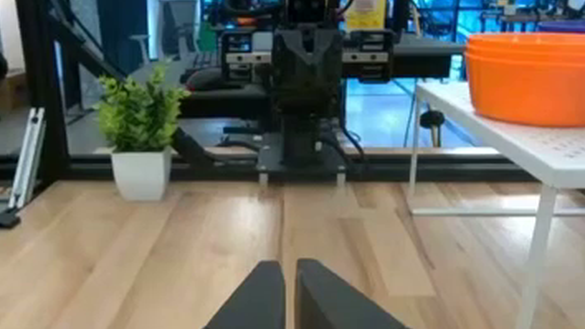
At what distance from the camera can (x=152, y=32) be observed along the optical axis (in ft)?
14.762

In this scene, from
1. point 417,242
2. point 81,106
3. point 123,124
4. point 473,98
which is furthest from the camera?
point 81,106

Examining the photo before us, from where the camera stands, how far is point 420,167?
0.770m

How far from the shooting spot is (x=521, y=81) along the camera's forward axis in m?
0.407

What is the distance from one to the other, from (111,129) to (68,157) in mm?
168

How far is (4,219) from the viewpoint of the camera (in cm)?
59.9

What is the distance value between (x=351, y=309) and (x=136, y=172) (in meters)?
0.611

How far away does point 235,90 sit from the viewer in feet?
3.664

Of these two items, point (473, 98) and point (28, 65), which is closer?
point (473, 98)

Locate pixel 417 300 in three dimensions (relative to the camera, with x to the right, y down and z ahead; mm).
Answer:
(105, 116, 466)

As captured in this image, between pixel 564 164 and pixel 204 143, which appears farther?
pixel 204 143

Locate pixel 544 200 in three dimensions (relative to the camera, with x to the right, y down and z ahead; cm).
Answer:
(14.8, 2.2, 33.1)

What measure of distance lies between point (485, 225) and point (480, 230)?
0.061 ft

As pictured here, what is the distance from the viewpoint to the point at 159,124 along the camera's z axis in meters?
0.644

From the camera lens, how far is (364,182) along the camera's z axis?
75.0 centimetres

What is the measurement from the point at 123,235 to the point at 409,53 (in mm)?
751

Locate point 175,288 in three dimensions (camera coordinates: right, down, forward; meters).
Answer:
(-0.105, 0.112, 0.472)

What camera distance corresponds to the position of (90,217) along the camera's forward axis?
0.624m

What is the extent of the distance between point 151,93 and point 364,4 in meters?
0.883

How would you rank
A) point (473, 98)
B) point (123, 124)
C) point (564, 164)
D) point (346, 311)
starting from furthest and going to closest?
1. point (123, 124)
2. point (473, 98)
3. point (564, 164)
4. point (346, 311)

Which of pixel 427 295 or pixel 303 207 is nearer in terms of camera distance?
pixel 427 295

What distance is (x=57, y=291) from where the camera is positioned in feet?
1.510

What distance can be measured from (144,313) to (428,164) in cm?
49.1
